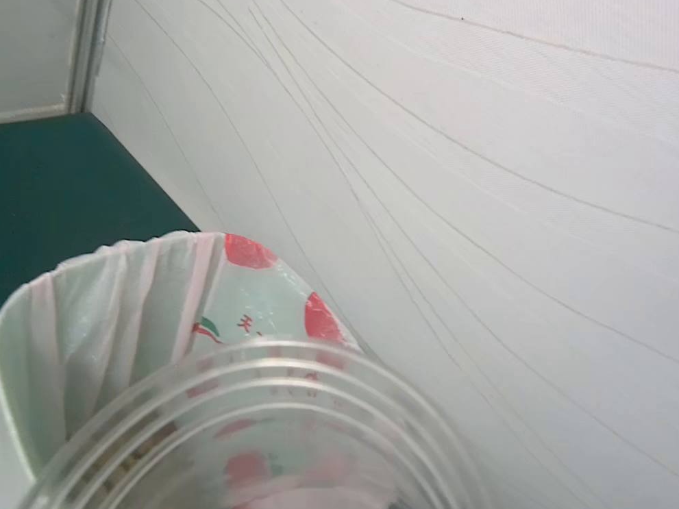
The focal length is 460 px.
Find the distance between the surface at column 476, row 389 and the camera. 59.8 centimeters.
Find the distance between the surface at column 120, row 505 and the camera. 9.6 centimeters.
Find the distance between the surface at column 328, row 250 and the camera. 64.8 centimeters.
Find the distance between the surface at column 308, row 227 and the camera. 65.3 centimeters.
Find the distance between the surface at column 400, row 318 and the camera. 62.1 centimeters.
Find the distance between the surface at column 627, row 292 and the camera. 48.7 centimeters.
